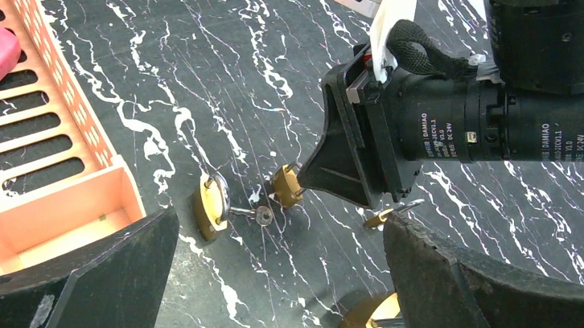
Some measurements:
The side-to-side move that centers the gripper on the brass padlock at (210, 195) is 58 mm to the left.
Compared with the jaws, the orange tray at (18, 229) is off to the left.
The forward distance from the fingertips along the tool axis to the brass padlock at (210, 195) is 90 mm.
